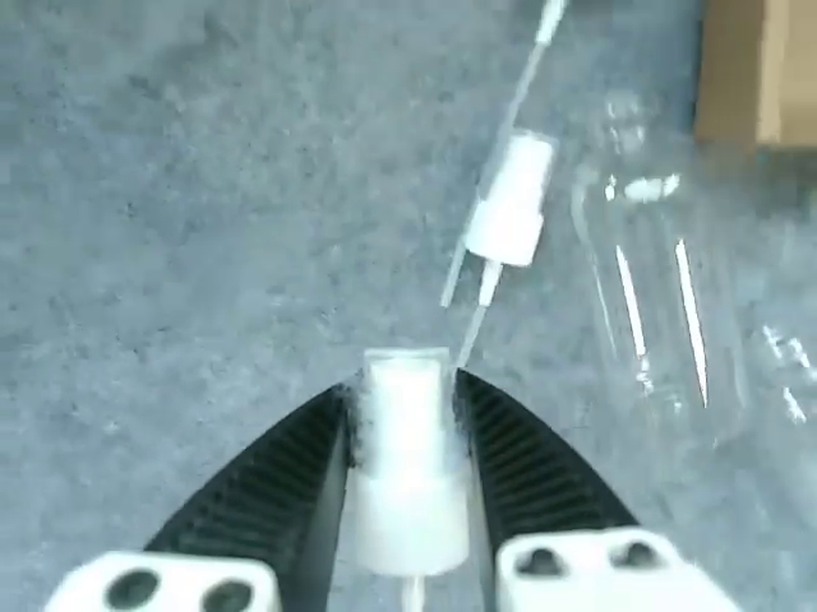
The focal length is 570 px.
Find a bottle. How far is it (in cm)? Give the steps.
Pixel: (645, 222)
Edge pixels: (628, 92), (685, 481)
Apparent size = √((685 − 628)² + (481 − 92)²) = 393 px
Physical size ≈ 14.4 cm
Depth = focal length × physical size / apparent size = 570 × 14.4 / 393 = 20.9 cm
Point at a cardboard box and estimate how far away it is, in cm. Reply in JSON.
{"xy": [758, 64], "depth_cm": 14.1}
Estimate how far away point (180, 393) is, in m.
0.227
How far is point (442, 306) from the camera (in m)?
0.207
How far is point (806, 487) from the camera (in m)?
0.218
